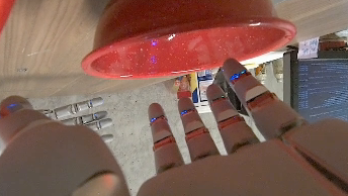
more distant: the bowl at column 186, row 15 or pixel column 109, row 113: pixel column 109, row 113
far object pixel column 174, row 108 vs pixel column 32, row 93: pixel column 174, row 108
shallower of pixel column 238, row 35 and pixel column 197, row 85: pixel column 238, row 35
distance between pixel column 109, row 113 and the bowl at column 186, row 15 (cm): 92
